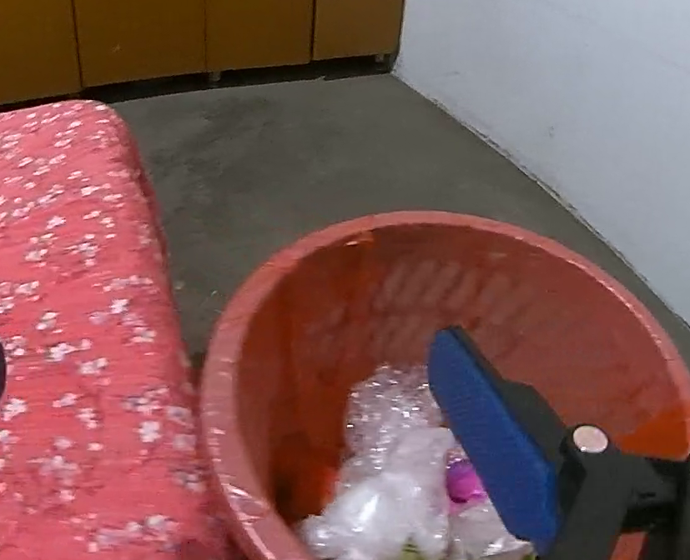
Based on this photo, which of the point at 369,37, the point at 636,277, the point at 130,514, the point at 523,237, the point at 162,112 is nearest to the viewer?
the point at 130,514

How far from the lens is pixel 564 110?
123.3cm

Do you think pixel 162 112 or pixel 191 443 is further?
pixel 162 112

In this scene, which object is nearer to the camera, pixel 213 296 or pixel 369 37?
pixel 213 296

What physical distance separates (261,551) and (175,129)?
1.413 metres

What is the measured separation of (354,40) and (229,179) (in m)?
0.834

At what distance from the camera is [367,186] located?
129.5 cm

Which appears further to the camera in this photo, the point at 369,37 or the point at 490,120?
the point at 369,37

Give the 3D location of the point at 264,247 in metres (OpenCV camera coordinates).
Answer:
(-0.169, -0.068, 1.078)

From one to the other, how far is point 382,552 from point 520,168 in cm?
139.7

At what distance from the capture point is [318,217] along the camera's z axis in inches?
46.14

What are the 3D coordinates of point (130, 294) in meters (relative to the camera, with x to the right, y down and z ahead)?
(-0.111, 0.010, 0.252)

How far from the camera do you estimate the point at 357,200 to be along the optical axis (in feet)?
4.073

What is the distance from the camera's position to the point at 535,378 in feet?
1.212

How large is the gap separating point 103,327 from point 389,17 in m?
1.785

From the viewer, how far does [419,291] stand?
369 mm

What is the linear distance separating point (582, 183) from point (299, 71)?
109.6 centimetres

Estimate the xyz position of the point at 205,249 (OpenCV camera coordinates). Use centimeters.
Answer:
(-29.0, -6.2, 104.5)

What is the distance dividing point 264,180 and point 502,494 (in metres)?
1.231

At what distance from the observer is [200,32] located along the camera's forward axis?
4.726ft

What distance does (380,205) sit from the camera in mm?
1241

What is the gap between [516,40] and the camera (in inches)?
51.16

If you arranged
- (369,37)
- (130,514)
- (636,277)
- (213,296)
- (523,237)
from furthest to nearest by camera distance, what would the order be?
(369,37) → (636,277) → (213,296) → (523,237) → (130,514)
